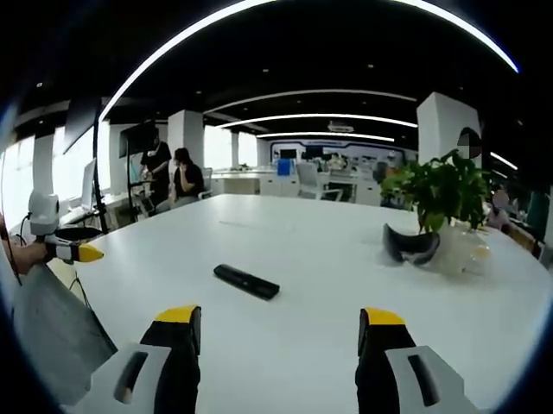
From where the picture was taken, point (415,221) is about 29.1 in away.
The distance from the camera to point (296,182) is 105.1 in.
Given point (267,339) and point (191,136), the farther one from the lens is point (191,136).
